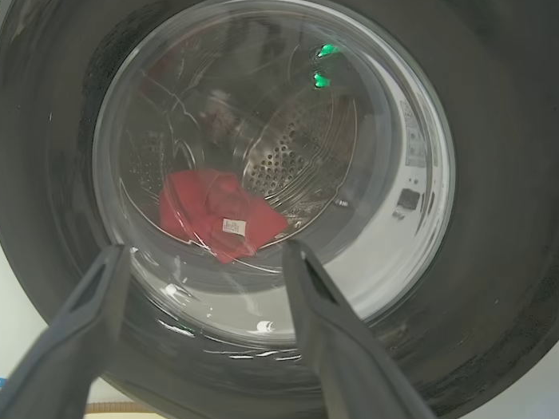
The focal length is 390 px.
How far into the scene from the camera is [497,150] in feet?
0.913

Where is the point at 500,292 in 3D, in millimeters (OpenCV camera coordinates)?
(158, 59, 306)

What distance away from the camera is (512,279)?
0.985ft

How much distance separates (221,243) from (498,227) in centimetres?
28.7

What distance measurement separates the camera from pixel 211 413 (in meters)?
0.350

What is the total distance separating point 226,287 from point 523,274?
26.7 centimetres

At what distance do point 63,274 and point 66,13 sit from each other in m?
0.227

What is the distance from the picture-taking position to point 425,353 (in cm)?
33.8

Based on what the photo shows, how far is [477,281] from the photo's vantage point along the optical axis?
314 millimetres

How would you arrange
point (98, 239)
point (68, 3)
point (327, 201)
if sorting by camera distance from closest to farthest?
point (68, 3), point (98, 239), point (327, 201)

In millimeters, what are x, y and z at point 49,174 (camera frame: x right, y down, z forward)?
(-197, -29, 305)

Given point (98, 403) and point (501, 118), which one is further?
point (98, 403)

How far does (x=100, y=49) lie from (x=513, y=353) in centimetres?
38.4

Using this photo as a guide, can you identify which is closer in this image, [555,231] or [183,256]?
[555,231]

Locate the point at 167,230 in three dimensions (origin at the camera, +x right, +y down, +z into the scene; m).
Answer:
(-0.136, 0.026, 0.460)

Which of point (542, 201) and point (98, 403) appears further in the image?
point (98, 403)

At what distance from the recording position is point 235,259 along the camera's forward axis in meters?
0.468

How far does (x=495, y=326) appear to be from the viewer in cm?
31.1

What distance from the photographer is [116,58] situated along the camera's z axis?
0.971ft

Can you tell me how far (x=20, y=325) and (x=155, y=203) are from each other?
19.7 cm

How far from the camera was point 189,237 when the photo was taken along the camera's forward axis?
0.470 meters

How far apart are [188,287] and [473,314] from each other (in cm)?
25.7

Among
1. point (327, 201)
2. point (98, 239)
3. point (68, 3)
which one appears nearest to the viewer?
point (68, 3)
